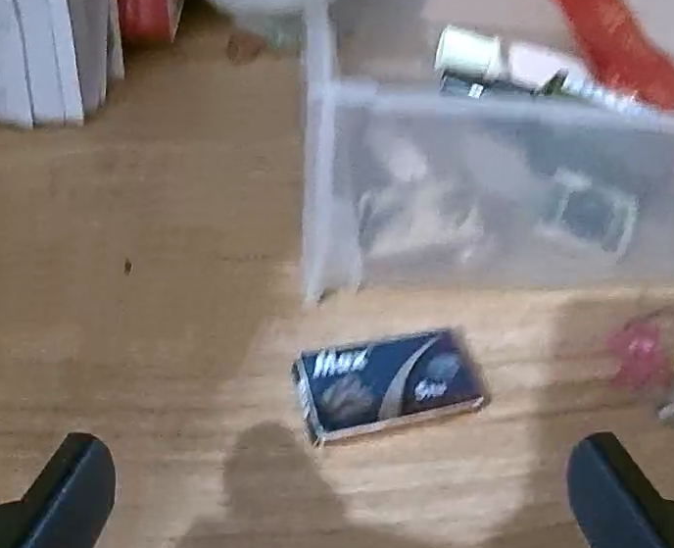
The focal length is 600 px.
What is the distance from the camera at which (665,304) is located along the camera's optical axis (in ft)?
0.66

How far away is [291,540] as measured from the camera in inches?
5.55

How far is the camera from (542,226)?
17.8cm

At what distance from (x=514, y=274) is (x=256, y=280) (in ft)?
0.28

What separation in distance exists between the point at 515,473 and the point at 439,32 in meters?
0.22

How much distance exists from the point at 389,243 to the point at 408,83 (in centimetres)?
13.5

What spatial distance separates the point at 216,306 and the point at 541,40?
22.2cm

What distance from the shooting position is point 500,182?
161 millimetres

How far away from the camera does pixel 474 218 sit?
173 millimetres

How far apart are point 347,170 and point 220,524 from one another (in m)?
0.10

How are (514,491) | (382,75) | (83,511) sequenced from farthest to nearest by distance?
(382,75) → (514,491) → (83,511)

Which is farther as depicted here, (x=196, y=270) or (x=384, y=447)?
(x=196, y=270)

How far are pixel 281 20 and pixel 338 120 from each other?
182 millimetres

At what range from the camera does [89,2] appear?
0.23 meters

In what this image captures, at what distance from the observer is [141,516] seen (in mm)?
142

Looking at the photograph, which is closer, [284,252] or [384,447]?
[384,447]

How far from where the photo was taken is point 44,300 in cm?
18.6

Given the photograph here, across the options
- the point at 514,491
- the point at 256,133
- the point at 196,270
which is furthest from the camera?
the point at 256,133

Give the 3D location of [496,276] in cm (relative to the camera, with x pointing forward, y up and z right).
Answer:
(19.8, -0.1, 5.3)

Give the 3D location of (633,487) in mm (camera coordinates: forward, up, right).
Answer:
(86, -35, 49)

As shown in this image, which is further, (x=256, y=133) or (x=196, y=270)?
(x=256, y=133)

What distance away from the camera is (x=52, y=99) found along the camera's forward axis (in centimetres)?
23.7

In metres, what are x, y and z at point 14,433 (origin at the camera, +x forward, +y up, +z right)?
(0.153, -0.046, -0.094)
